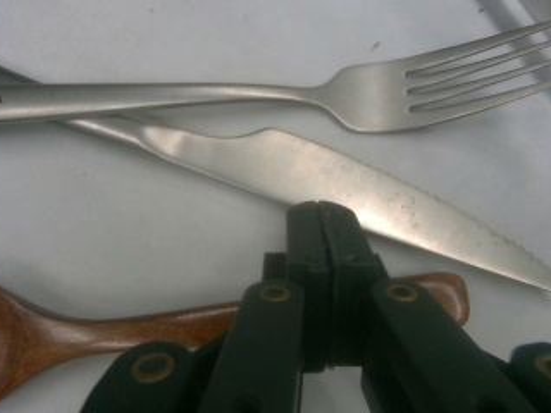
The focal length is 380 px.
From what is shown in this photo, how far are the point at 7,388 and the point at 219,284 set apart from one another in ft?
0.194

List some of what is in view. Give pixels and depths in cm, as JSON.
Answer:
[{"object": "fork", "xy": [367, 92], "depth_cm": 11.7}, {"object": "knife blade", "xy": [333, 172], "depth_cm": 11.2}]

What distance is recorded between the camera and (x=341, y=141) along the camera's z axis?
0.382 feet

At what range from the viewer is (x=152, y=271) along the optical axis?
0.112m

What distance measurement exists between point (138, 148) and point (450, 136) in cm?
9.7

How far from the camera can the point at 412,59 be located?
11.8cm

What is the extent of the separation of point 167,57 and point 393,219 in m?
0.088

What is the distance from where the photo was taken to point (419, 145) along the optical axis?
0.115 metres

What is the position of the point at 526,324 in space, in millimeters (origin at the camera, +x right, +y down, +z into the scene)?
(73, 34, 106)

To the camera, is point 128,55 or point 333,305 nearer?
point 333,305

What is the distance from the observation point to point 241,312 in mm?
64

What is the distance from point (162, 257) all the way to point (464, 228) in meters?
0.088

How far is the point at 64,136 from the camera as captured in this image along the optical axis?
11.8cm

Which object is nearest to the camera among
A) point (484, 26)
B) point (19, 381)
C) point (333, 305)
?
point (333, 305)

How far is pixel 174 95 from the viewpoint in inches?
4.46

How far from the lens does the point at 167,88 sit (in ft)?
0.374

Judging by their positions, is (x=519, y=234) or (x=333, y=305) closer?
(x=333, y=305)

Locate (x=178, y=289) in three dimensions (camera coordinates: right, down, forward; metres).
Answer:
(-0.028, 0.025, 0.110)
